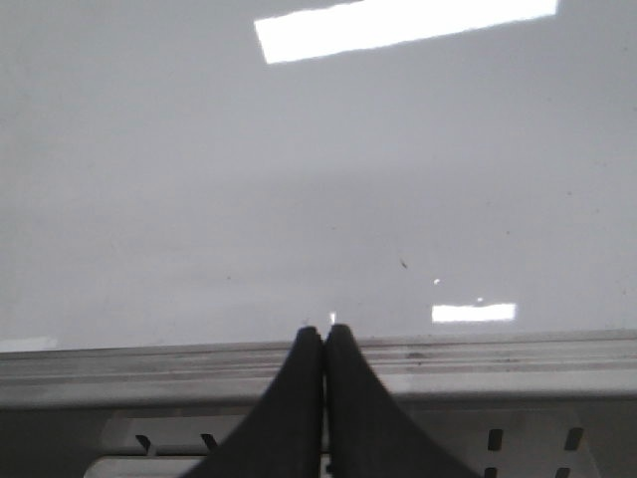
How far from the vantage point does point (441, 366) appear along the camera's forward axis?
159mm

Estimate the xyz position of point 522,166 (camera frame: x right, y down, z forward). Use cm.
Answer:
(6.9, -2.2, 17.0)

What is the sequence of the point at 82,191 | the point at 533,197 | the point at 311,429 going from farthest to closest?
the point at 82,191 > the point at 533,197 > the point at 311,429

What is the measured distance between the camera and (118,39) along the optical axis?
0.629 ft

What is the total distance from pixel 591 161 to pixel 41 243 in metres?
0.204

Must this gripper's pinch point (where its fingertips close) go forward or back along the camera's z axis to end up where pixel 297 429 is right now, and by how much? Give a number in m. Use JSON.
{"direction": "back", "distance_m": 0.045}

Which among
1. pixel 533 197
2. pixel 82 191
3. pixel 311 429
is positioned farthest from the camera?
pixel 82 191

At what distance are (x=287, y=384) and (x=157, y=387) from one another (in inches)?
4.12

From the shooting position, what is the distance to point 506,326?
167mm

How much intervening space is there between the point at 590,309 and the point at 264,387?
113 millimetres

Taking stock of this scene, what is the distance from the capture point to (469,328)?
16.9 centimetres

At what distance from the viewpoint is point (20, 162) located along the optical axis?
192mm

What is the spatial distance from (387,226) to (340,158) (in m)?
0.030

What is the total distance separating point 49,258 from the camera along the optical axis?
19.1cm

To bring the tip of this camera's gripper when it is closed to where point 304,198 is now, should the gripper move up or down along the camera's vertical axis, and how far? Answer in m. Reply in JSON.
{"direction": "up", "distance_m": 0.043}

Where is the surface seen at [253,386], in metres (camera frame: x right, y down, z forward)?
(-0.024, 0.054, 0.168)

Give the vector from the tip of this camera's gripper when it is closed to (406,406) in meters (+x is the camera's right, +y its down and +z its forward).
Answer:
(0.027, 0.026, 0.042)

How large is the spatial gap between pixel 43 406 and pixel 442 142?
0.170 metres

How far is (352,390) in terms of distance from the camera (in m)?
0.083

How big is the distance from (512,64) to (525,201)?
0.049 meters

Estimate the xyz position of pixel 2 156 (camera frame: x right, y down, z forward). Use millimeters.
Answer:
(-126, -28, 193)

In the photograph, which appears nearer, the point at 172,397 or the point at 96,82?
the point at 172,397

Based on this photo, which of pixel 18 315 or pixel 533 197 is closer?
pixel 533 197

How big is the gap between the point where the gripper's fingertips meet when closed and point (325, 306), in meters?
0.059

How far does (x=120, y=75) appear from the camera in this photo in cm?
19.1

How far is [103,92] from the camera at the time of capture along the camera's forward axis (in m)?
0.191

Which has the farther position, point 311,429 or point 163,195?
point 163,195
